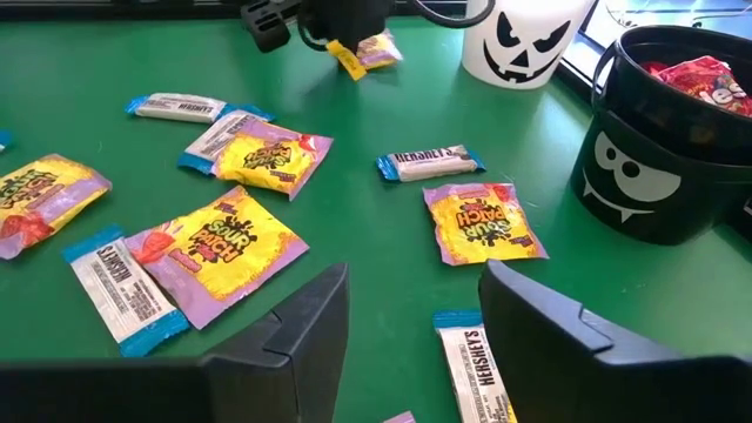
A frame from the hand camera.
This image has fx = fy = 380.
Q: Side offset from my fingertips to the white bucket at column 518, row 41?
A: Right: 13 centimetres.
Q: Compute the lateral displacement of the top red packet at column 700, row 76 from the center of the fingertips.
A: Right: 21 centimetres.
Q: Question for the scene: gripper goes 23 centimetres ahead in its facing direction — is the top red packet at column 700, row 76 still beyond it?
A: No.
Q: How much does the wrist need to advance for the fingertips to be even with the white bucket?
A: 35 centimetres.
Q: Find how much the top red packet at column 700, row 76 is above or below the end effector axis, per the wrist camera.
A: Up: 5 centimetres.
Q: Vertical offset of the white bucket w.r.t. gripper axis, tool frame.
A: Up: 8 centimetres.
